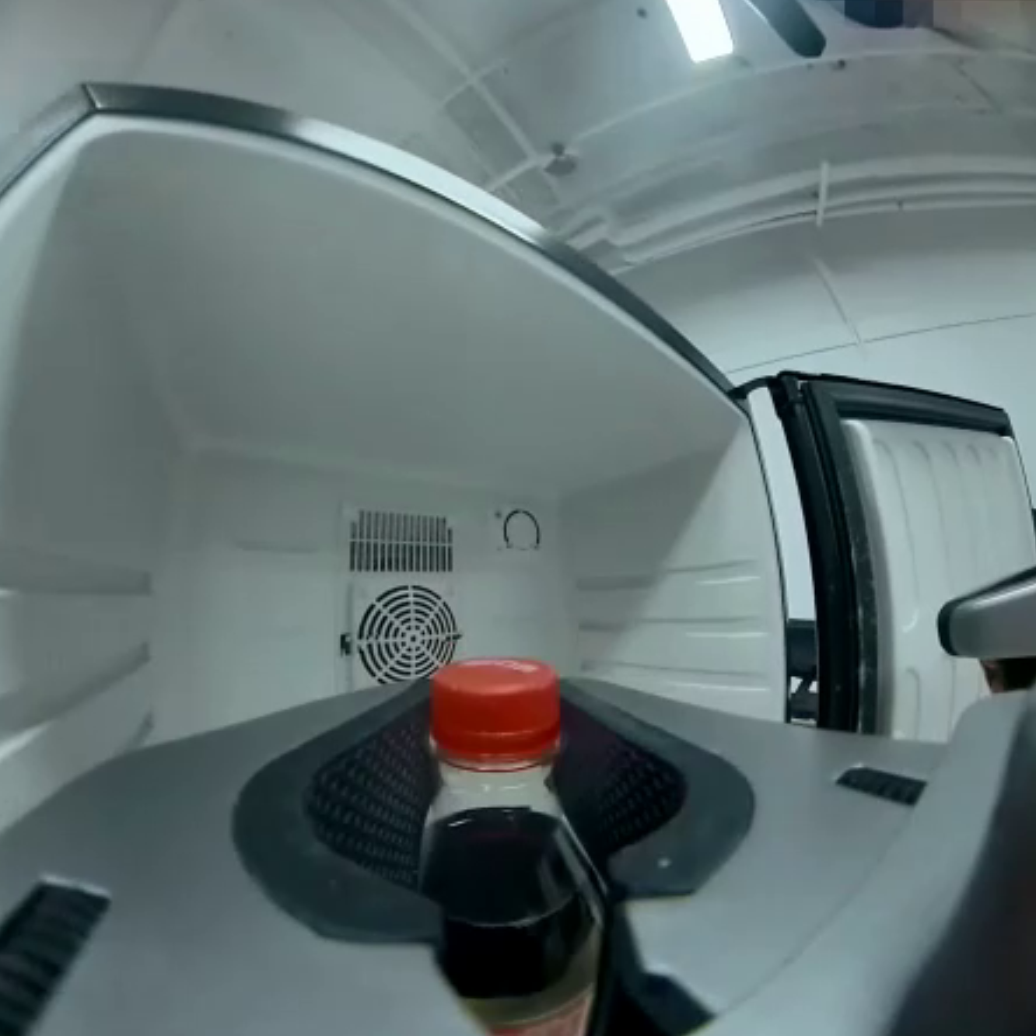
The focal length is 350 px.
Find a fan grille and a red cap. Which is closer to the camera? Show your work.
Fan grille: pixel (407, 638), depth ≈ 25.4 cm
Red cap: pixel (491, 708), depth ≈ 8.3 cm
Comparison: 8.3 < 25.4
Closer: red cap
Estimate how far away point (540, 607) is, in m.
0.343
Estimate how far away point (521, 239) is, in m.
0.110
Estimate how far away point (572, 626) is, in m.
0.350
